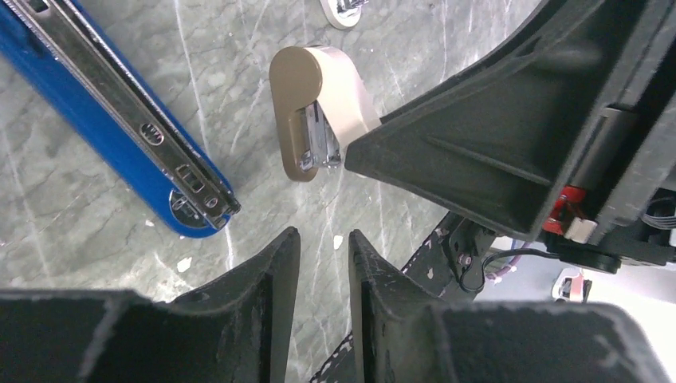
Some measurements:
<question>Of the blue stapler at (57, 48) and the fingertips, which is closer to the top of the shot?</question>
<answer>The blue stapler at (57, 48) is closer to the top edge than the fingertips.</answer>
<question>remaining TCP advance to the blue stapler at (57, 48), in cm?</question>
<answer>About 2.9 cm, forward only.</answer>
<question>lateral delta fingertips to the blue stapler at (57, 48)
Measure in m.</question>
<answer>0.089 m left to line up with the blue stapler at (57, 48).</answer>
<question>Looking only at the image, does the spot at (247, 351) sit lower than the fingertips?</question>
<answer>Yes.</answer>
